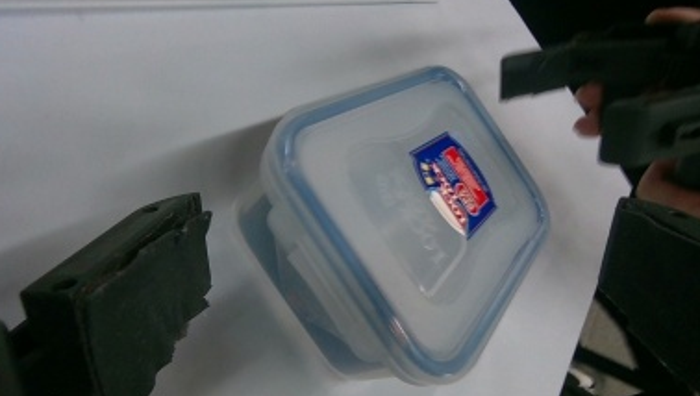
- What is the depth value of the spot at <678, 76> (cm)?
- About 18.9 cm.
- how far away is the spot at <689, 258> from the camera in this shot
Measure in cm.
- About 6.7 cm.
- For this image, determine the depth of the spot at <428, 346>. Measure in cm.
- About 11.2 cm.
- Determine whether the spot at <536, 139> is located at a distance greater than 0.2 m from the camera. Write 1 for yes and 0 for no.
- 1
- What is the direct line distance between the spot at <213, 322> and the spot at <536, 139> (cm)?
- About 30.4 cm.
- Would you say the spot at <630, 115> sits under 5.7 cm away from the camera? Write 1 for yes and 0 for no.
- 0
